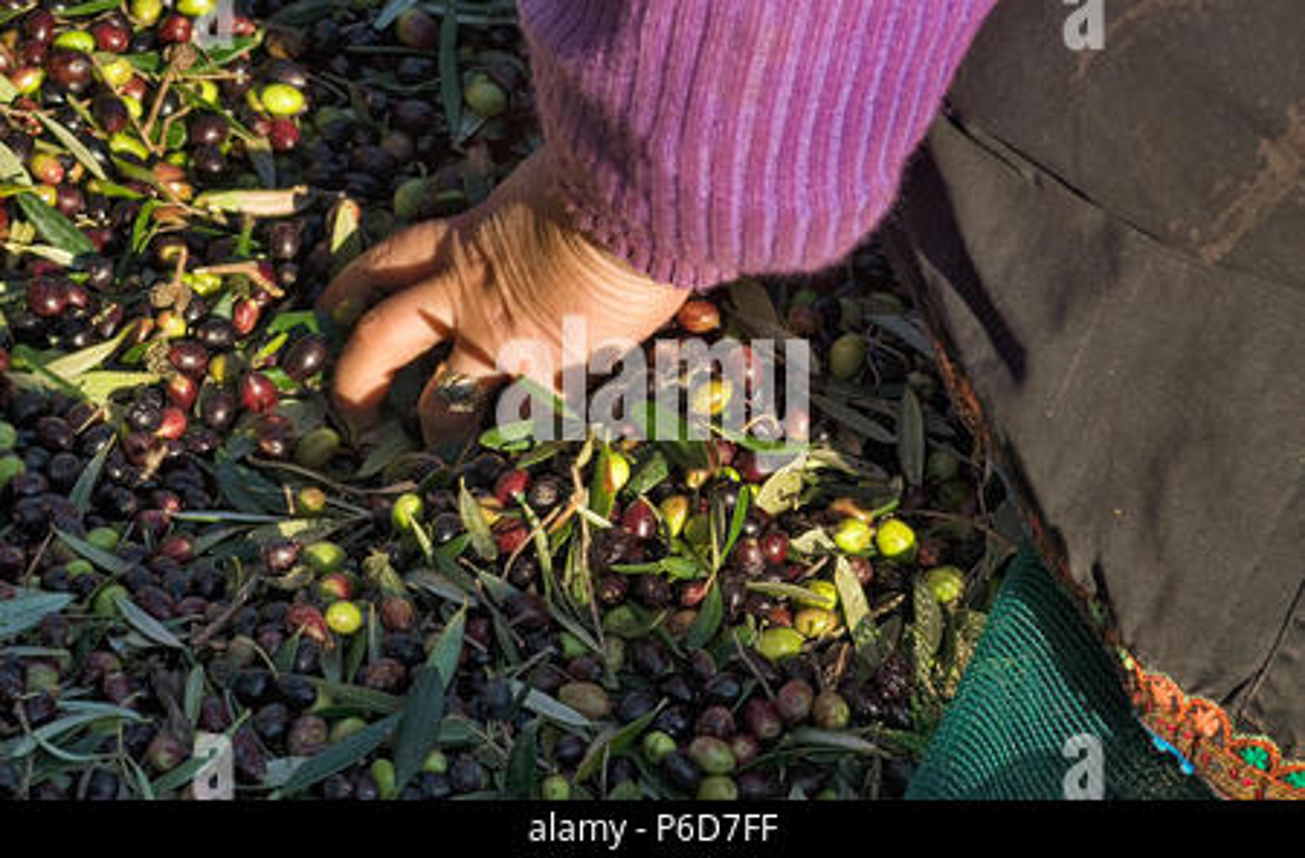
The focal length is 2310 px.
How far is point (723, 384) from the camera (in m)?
1.08
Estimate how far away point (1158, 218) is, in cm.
82.8
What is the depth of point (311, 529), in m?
1.04
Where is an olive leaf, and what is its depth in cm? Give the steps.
Position in the image: (419, 723)
Edges: (401, 786), (433, 668)
Span in the image = √((433 - 401)² + (786 - 668)²) = 122 px
True span ≈ 5.0 cm
Distance from the camera = focal length × true span / span in the image = 2310 × 5.0 / 122 = 94.7 cm
